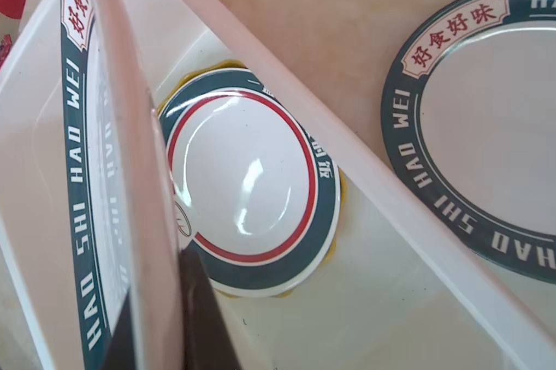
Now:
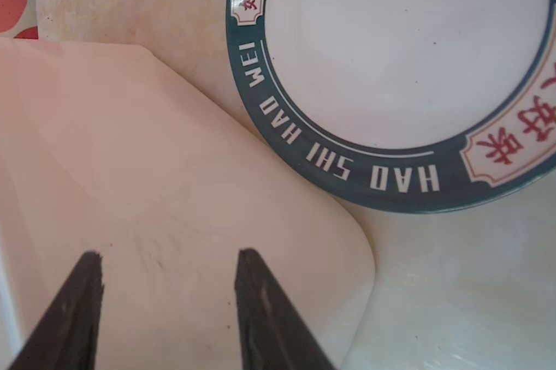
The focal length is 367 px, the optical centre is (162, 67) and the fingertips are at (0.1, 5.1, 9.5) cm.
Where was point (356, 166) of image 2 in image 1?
[480, 227]
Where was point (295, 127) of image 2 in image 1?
[426, 176]
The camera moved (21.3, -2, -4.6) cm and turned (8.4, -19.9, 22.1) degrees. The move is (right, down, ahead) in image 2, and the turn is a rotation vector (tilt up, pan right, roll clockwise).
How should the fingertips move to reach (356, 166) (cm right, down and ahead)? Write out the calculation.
In image 1: (480, 227)
Lens distortion: small
With the camera's turn undone = (480, 227) rotated by (-8.4, 19.9, -22.1) degrees = (961, 152)
Parallax in x = 961 - 356 = 605 px
Pixels from centre = 961 - 162 = 799 px
Depth = (focal length * move right - pixels from centre * move ahead) / parallax = (367 * 21.3 - 799 * (-4.6)) / 605 = (7817.1 - (-3675.4)) / 605 = 11492.5 / 605 = 19.0 cm
Right of the camera ~ 10.0 cm
Down from the camera ~ 4.8 cm
Offset = (right, down, depth) - fingertips = (10.0, 4.8, 19.0) - (0.1, 5.1, 9.5) = (9.9, -0.3, 9.5) cm
Would closing now pinch that exact spot? no
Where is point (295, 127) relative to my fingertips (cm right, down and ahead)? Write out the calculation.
In image 1: (426, 176)
Lens distortion: small
With the camera's turn undone = (426, 176) rotated by (-8.4, 19.9, -22.1) degrees = (773, 103)
Parallax in x = 773 - 295 = 478 px
Pixels from centre = 773 - 162 = 611 px
Depth = (focal length * move right - pixels from centre * move ahead) / parallax = (367 * 21.3 - 611 * (-4.6)) / 478 = (7817.1 - (-2810.6)) / 478 = 10627.7 / 478 = 22.2 cm
Right of the camera ~ 8.0 cm
Down from the camera ~ 3.4 cm
Offset = (right, down, depth) - fingertips = (8.0, 3.4, 22.2) - (0.1, 5.1, 9.5) = (7.9, -1.7, 12.7) cm
Would closing now pinch that exact spot? no
